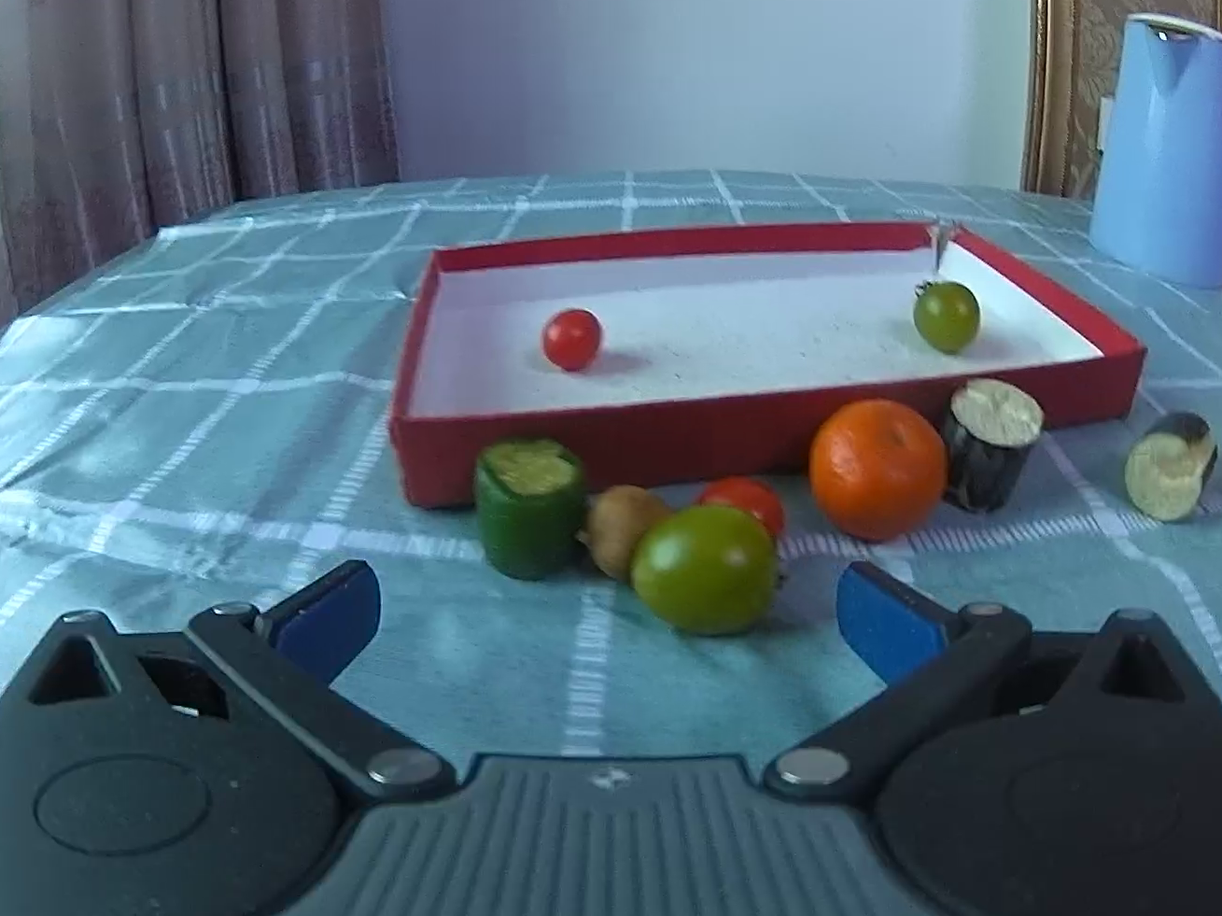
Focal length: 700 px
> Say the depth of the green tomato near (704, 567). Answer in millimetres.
158 mm from the camera.
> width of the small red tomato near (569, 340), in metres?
Around 0.025 m, I'd say.
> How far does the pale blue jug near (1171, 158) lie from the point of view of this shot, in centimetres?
Somewhere near 42.5 cm.
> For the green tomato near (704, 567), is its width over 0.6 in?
Yes.
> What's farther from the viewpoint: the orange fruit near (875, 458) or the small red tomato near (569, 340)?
The small red tomato is more distant.
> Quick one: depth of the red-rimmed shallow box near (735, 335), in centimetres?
33.9 cm, roughly.
